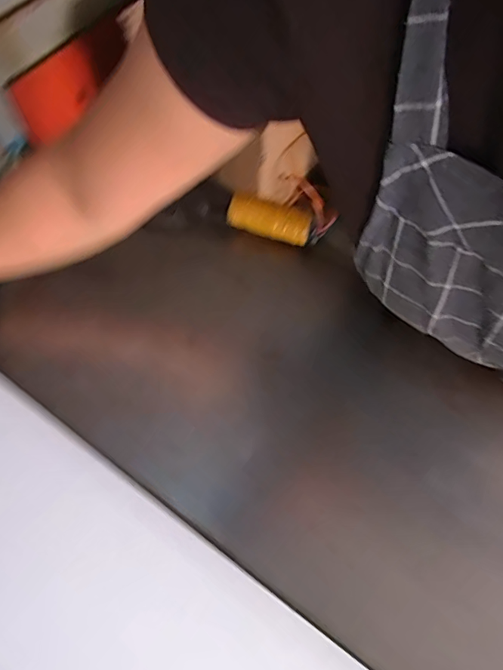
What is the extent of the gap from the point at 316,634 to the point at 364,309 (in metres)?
0.34

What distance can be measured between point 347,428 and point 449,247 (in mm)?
301

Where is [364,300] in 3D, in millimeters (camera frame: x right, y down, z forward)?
(136, -41, 548)

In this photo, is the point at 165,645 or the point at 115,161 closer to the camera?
the point at 115,161

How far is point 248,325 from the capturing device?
0.55 metres

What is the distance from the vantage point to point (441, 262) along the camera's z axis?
265mm

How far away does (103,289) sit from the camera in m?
0.50

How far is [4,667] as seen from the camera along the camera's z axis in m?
0.42

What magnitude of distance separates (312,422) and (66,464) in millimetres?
268

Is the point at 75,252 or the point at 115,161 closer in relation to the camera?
the point at 115,161

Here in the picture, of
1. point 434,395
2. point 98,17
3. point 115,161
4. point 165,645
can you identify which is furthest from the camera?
point 98,17

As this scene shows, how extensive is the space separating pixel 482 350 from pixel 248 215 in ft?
0.95

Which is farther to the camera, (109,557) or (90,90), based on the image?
(90,90)

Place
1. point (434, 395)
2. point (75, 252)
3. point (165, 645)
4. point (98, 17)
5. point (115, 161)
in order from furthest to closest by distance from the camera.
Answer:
point (98, 17)
point (434, 395)
point (165, 645)
point (75, 252)
point (115, 161)

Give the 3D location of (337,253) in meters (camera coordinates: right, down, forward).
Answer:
(0.104, -0.098, 0.548)

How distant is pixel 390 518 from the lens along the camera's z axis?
0.45 metres

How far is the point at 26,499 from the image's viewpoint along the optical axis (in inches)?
17.82

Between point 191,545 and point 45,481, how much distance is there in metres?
0.16

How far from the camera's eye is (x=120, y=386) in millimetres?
499

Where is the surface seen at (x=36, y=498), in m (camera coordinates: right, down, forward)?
(-0.215, 0.163, 0.456)

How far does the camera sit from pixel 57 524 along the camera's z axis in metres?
0.46

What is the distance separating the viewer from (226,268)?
1.759 feet

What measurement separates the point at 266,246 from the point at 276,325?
0.10 m
